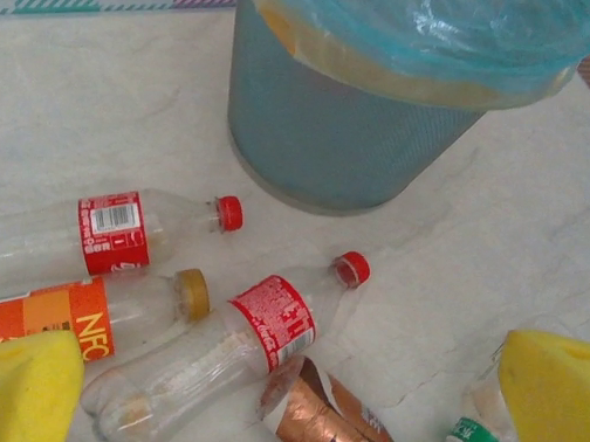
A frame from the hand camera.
1. As viewed from the wrist camera, by how much is the crumpled copper-brown bottle @ [317, 419] above or below the gripper's line in mm?
205 millimetres down
2. Need the left-right offset of the crumpled copper-brown bottle @ [317, 419] wrt the fingertips. I need it in mm.
20 millimetres to the right
3. How far left/right must the TCP travel to sit in line with the gold cap @ [194, 295] in mm?
70 millimetres to the left
